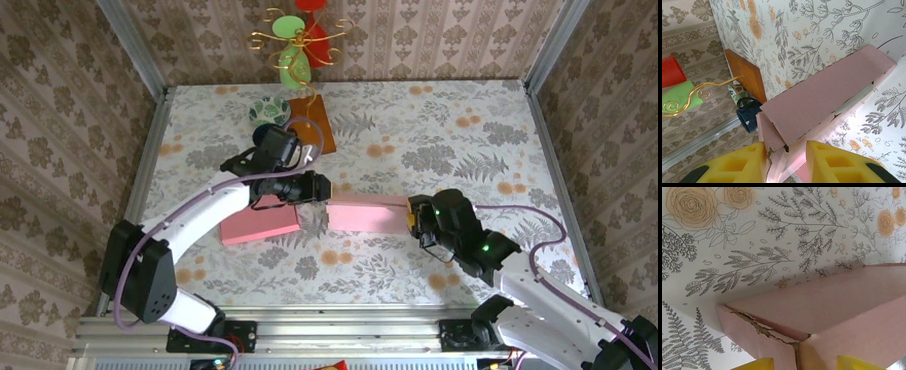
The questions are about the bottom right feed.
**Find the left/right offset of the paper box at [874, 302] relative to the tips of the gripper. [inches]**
Best guess: 1.6 in right.

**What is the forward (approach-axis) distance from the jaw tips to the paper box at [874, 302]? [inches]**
The paper box at [874, 302] is 1.8 in ahead.

